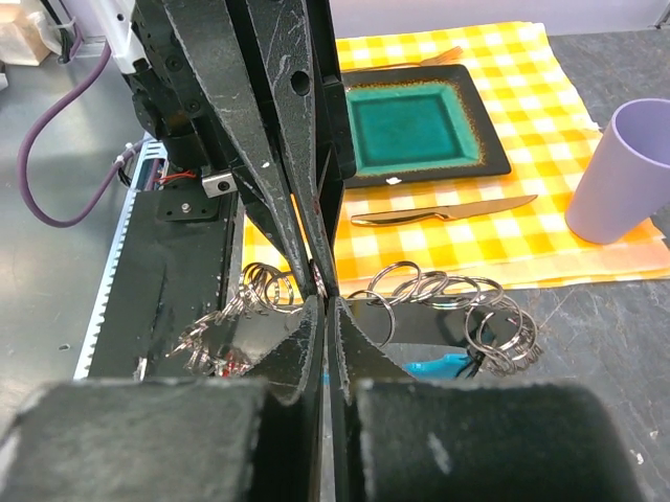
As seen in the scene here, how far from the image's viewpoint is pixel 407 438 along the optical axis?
0.031 meters

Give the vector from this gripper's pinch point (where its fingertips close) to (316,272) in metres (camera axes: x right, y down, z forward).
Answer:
(-0.004, -0.013, 0.001)

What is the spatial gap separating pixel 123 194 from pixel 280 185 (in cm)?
42.3

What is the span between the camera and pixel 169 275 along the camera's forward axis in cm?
43.1

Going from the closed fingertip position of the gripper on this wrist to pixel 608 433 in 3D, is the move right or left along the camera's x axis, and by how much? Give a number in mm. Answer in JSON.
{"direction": "right", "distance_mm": 24}

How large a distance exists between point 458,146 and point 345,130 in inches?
13.43

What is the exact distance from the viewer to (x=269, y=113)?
0.518ft

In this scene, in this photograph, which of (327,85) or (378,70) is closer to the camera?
(327,85)

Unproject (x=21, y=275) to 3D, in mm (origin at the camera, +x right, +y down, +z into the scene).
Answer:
(-338, 26, 439)

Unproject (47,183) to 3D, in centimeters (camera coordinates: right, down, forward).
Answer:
(-35.9, -8.6, 50.9)

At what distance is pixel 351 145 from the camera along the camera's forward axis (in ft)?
0.667

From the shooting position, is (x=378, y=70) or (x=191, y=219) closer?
(x=191, y=219)

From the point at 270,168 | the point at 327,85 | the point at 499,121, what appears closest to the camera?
the point at 270,168

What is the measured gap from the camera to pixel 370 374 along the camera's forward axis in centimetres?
8.3

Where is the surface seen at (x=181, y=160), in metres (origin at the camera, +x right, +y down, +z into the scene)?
(-0.178, -0.108, 0.480)

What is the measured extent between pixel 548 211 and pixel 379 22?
0.430m

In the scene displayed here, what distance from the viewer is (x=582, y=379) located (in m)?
0.359

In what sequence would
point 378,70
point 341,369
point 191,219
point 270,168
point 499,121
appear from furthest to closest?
point 378,70, point 499,121, point 191,219, point 270,168, point 341,369

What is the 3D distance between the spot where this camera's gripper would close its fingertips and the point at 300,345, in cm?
4.9

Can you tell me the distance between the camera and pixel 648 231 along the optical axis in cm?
43.2

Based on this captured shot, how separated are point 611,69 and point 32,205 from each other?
29.65 inches

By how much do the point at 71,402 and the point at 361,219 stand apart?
0.428 meters

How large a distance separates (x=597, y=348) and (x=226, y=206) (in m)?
0.409

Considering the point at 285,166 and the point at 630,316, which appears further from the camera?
the point at 630,316

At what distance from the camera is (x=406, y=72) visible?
22.59 inches

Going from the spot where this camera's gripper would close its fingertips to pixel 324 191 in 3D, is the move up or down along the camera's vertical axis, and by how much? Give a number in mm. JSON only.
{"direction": "up", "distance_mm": 49}

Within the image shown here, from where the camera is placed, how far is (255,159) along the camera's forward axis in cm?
15.1
